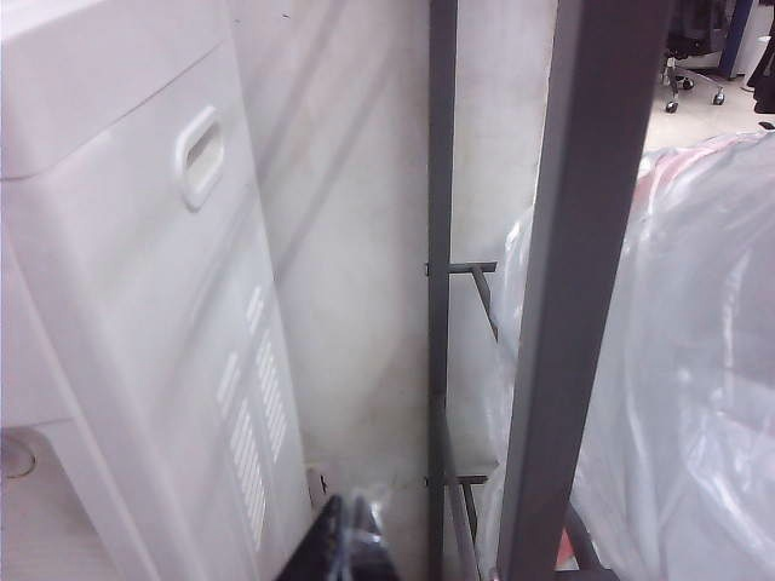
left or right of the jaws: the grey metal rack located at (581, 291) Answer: For the grey metal rack located at (581, 291), it's right.
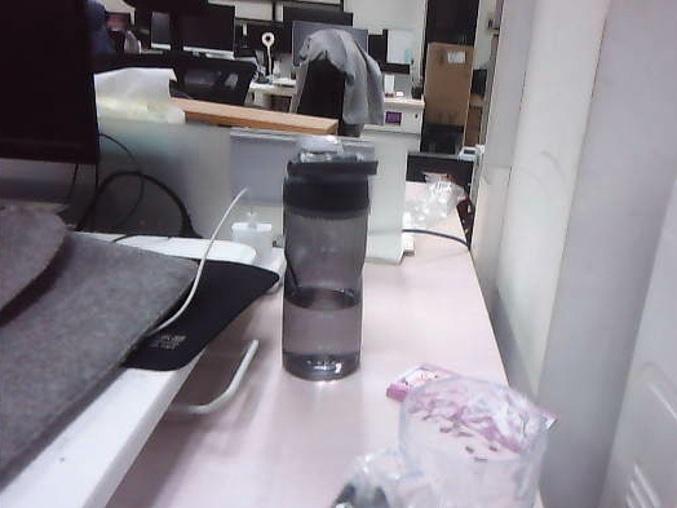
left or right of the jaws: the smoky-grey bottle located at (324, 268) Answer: For the smoky-grey bottle located at (324, 268), it's left.
